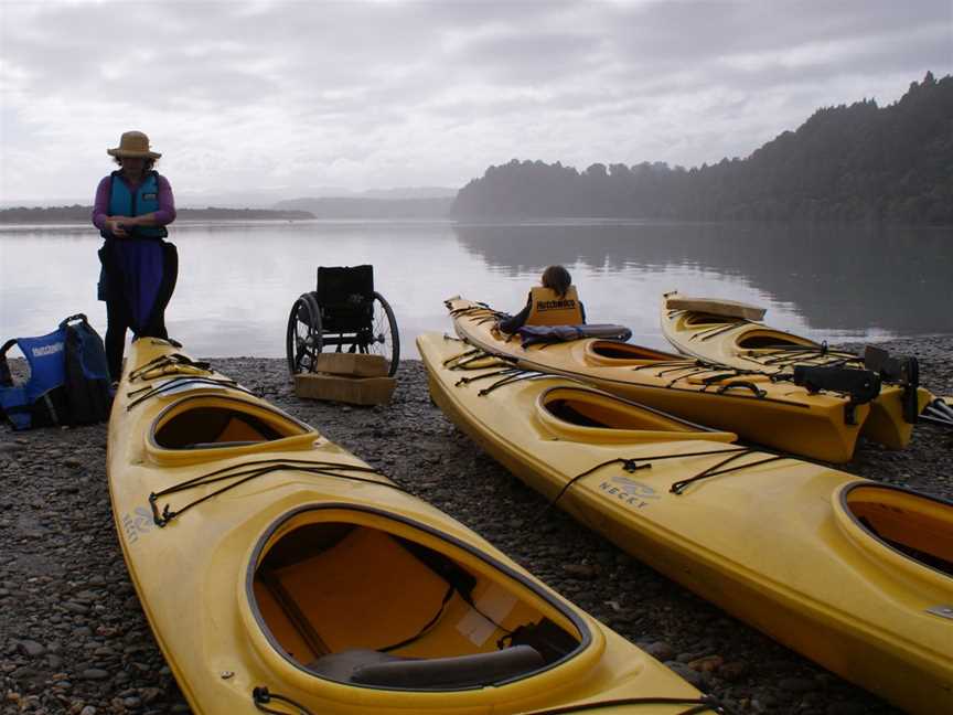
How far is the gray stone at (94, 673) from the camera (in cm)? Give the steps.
Edges: (80, 674), (108, 674)
True size: about 9.1 cm
Apparent size = 108 - 80 = 28 px
Focal length: about 790 px
Distance = focal length * true size / apparent size = 790 * 9.1 / 28 = 256.8 cm
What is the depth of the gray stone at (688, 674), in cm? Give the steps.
Edges: (664, 663), (706, 691)
True size: about 16.6 cm
Apparent size = sqrt((706 - 664)^2 + (691 - 663)^2) = 50 px
Distance = focal length * true size / apparent size = 790 * 16.6 / 50 = 262.3 cm
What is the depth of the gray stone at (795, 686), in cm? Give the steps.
Edges: (778, 685), (813, 685)
True size: about 11.8 cm
Apparent size = 813 - 778 = 35 px
Distance = focal length * true size / apparent size = 790 * 11.8 / 35 = 266.3 cm
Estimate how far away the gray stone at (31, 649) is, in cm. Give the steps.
Edges: (16, 643), (45, 653)
True size: about 10.3 cm
Apparent size = sqrt((45 - 16)^2 + (653 - 643)^2) = 31 px
Distance = focal length * true size / apparent size = 790 * 10.3 / 31 = 262.5 cm
